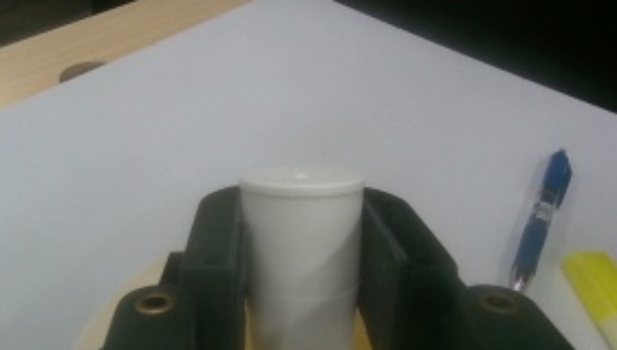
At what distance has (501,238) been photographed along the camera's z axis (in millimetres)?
289

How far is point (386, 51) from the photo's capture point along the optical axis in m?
0.441

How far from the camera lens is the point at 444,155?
34.0 cm

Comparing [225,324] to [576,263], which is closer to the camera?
[225,324]

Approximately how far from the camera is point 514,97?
1.380 ft

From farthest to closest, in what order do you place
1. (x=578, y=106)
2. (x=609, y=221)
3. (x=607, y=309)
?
(x=578, y=106), (x=609, y=221), (x=607, y=309)

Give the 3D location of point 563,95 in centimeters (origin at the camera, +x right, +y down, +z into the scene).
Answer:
(21.6, -6.7, 43.9)

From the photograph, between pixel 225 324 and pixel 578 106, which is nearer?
pixel 225 324

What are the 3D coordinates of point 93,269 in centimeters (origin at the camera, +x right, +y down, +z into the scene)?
(-10.2, 4.5, 21.5)

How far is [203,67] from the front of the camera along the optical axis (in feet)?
1.203

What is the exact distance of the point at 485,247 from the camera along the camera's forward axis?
28.1 centimetres

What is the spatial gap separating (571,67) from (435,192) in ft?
1.271

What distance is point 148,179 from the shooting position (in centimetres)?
26.7

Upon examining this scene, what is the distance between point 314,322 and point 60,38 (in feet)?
1.341

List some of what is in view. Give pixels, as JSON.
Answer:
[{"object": "white tube", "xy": [300, 265]}]

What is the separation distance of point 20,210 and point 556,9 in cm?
58.5

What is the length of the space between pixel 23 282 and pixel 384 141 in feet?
0.779

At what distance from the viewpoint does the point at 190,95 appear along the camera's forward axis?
336 millimetres
